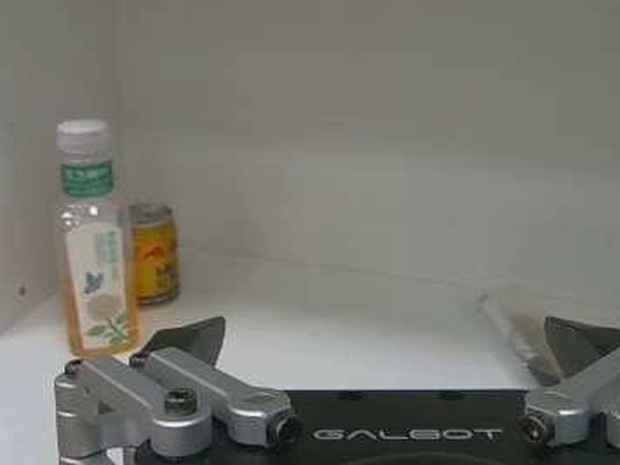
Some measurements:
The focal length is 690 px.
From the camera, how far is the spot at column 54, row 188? 27.5 inches
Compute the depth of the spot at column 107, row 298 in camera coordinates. 23.7 inches
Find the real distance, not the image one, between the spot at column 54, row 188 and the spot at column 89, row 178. 5.9 inches
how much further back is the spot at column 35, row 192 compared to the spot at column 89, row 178 4.0 inches
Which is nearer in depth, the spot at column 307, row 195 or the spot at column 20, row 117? The spot at column 20, row 117
